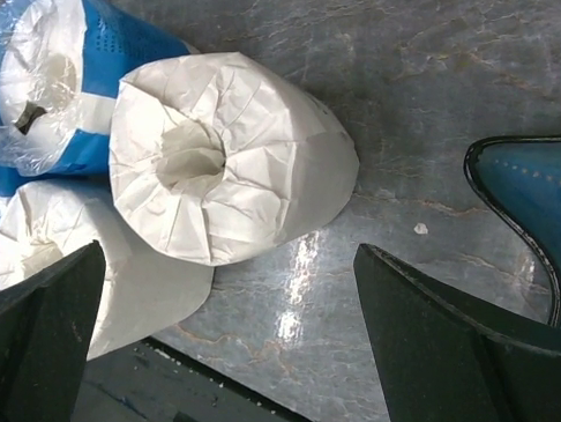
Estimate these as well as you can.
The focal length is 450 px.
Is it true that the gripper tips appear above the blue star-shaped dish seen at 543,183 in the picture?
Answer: No.
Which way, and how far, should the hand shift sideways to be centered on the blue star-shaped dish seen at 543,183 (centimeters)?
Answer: Estimate: 16.0 cm to the right.
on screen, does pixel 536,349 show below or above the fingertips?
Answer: Pixel 536,349 appears below the fingertips in the image.
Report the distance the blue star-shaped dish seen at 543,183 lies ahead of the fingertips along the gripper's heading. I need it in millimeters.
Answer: About 70 mm, forward only.
